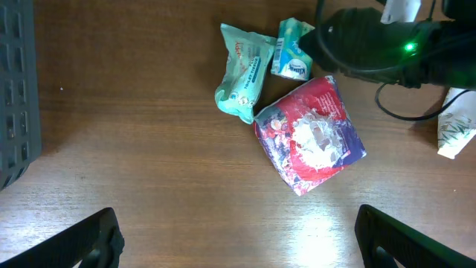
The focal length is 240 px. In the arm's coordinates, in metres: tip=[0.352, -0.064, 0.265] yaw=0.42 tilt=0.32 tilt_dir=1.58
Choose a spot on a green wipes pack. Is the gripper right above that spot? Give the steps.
Green wipes pack: at (250, 45)
Where the gripper would land: (213, 127)
Gap right in the image ≈ 0.047 m
Gap up in the image ≈ 0.114 m
Image right, in the arm's axes = (cos(yaw), sin(yaw)) = (cos(0.42), sin(0.42)) = (0.913, 0.408)
Image up, in the arm's axes = (-sin(yaw), cos(yaw)) = (-0.408, 0.913)
Move = gap right · image right + gap up · image up = 0.047 · (0.913, 0.408) + 0.114 · (-0.408, 0.913) = (-0.004, 0.123) m
New position = tip + move = (0.352, -0.064) + (-0.004, 0.123) = (0.348, 0.059) m
Distance to move = √((-0.004)² + 0.123²) = 0.123 m
Lined up (within 0.02 m)? 0.123 ≥ 0.02, so no
